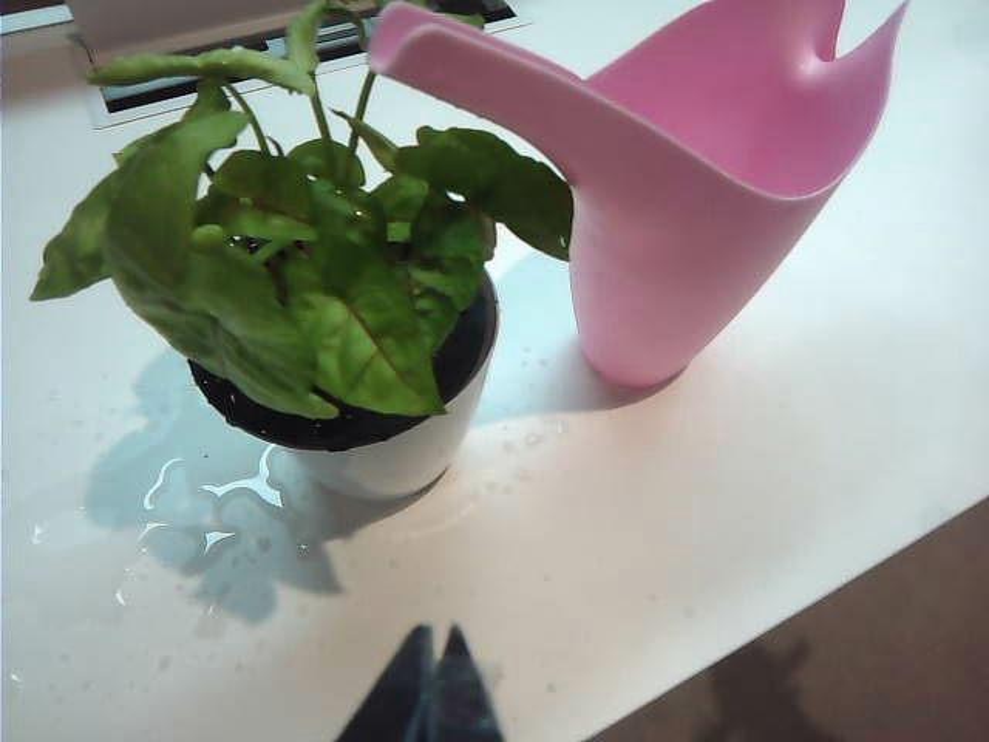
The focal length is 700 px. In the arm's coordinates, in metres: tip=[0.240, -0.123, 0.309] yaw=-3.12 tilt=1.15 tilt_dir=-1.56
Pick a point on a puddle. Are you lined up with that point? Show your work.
Puddle: at (201, 510)
Spot straight below the gripper: below the image
Offset right in the image ≈ -0.158 m
Offset up in the image ≈ 0.147 m
Image right, in the arm's axes = (cos(yaw), sin(yaw)) = (cos(-3.12), sin(-3.12)) = (-1.000, -0.022)
Image up, in the arm's axes = (-sin(yaw), cos(yaw)) = (0.022, -1.000)
Move = offset right * image right + offset up * image up = -0.158 * (-1.000, -0.022) + 0.147 * (0.022, -1.000) = (0.161, -0.144) m
New position = tip + move = (0.240, -0.123) + (0.161, -0.144) = (0.401, -0.267) m
Distance to move = sqrt(0.161^2 + (-0.144)^2) = 0.216 m
Lined up (within 0.02 m)? 0.216 >= 0.02, so no
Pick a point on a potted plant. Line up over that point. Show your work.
Potted plant: at (334, 309)
Spot straight below the gripper: below the image
Offset right in the image ≈ -0.044 m
Offset up in the image ≈ 0.120 m
Image right, in the arm's axes = (cos(yaw), sin(yaw)) = (cos(-3.12), sin(-3.12)) = (-1.000, -0.022)
Image up, in the arm's axes = (-sin(yaw), cos(yaw)) = (0.022, -1.000)
Move = offset right * image right + offset up * image up = -0.044 * (-1.000, -0.022) + 0.120 * (0.022, -1.000) = (0.047, -0.119) m
New position = tip + move = (0.240, -0.123) + (0.047, -0.119) = (0.287, -0.242) m
Distance to move = sqrt(0.047^2 + (-0.119)^2) = 0.128 m
Already lined up (within 0.02 m)? 0.128 >= 0.02, so no
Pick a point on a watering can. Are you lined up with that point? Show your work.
Watering can: at (696, 186)
Spot straight below the gripper: below the image
Offset right in the image ≈ 0.079 m
Offset up in the image ≈ 0.187 m
Image right, in the arm's axes = (cos(yaw), sin(yaw)) = (cos(-3.12), sin(-3.12)) = (-1.000, -0.022)
Image up, in the arm's axes = (-sin(yaw), cos(yaw)) = (0.022, -1.000)
Move = offset right * image right + offset up * image up = 0.079 * (-1.000, -0.022) + 0.187 * (0.022, -1.000) = (-0.075, -0.189) m
New position = tip + move = (0.240, -0.123) + (-0.075, -0.189) = (0.165, -0.312) m
Distance to move = sqrt((-0.075)^2 + (-0.189)^2) = 0.203 m
Lined up (within 0.02 m)? 0.203 >= 0.02, so no
